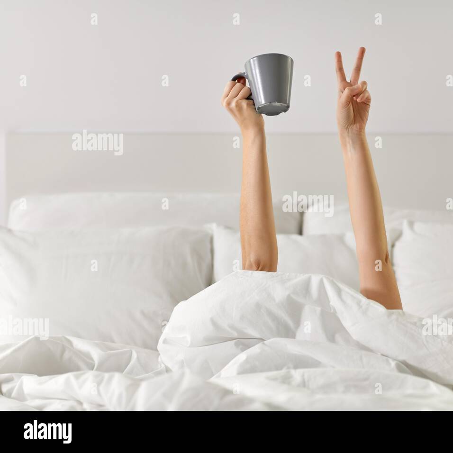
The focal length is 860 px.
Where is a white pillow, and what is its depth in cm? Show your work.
Pixel: (135, 212)
Opposite edges: (10, 209), (301, 214)
Size in pixels = sqrt((301 - 10)^2 + (214 - 209)^2) = 291 px
Physical size ≈ 68.2 cm
Depth = focal length * physical size / size in pixels = 860 * 68.2 / 291 = 201.6 cm
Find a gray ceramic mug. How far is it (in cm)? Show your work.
Pixel: (269, 82)
Opposite edges: (265, 53), (273, 114)
Size in pixels = sqrt((273 - 265)^2 + (114 - 53)^2) = 62 px
Physical size ≈ 11.3 cm
Depth = focal length * physical size / size in pixels = 860 * 11.3 / 62 = 156.7 cm
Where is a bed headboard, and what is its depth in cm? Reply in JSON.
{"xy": [324, 172], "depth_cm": 216.2}
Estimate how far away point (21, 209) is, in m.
2.033
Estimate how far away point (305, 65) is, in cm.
219.8
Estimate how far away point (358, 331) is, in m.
1.336
